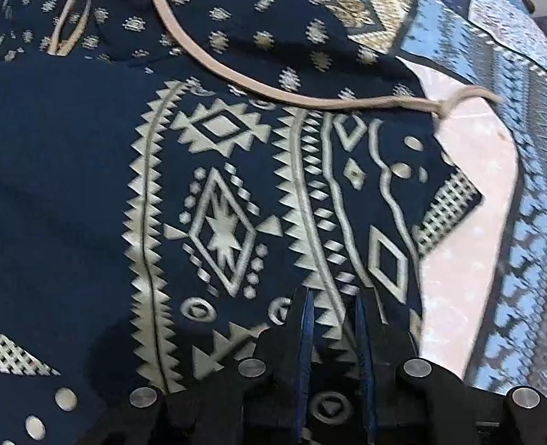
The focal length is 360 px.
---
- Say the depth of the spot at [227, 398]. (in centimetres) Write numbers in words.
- seven centimetres
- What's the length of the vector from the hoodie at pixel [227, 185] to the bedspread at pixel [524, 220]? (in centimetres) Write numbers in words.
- sixteen centimetres
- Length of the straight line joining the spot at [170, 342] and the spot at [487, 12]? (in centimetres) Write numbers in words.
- forty centimetres
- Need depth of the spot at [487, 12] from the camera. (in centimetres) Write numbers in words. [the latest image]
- twenty-eight centimetres
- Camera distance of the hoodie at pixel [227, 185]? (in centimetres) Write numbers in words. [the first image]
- fourteen centimetres
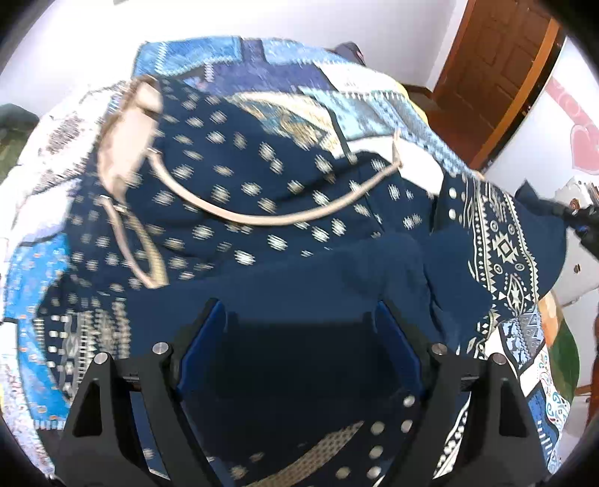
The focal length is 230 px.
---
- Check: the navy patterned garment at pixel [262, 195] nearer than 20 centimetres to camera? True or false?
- true
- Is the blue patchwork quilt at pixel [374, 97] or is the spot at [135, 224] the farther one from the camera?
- the blue patchwork quilt at pixel [374, 97]
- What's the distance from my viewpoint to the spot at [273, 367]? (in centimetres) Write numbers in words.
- twelve centimetres
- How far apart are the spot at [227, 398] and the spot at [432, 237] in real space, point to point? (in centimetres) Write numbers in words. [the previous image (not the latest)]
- twelve centimetres
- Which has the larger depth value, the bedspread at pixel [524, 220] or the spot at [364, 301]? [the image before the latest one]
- the bedspread at pixel [524, 220]
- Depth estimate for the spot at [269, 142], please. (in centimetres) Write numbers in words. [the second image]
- seventeen centimetres
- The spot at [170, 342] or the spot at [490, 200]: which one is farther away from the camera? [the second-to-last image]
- the spot at [490, 200]
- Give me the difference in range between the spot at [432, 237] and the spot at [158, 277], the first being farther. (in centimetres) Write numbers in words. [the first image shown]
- three centimetres
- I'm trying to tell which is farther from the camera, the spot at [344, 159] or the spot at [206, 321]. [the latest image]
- the spot at [344, 159]
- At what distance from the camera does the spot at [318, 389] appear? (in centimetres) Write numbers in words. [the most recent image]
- eleven centimetres
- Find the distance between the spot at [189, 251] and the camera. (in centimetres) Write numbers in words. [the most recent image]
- sixteen centimetres
